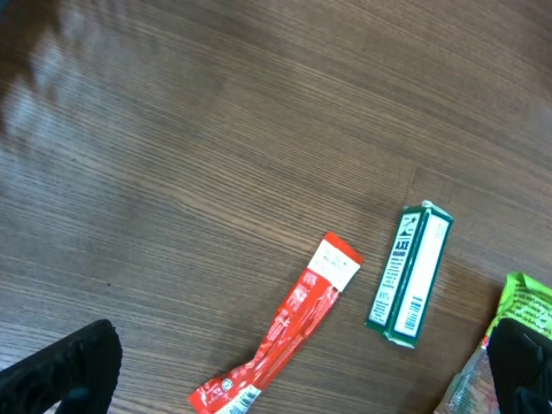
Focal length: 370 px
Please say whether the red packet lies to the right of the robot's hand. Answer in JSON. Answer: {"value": false}
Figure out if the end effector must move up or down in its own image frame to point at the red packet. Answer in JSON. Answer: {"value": "down"}
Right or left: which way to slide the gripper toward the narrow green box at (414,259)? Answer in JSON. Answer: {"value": "right"}
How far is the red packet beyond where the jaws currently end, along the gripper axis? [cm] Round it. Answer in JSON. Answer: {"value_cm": 9}
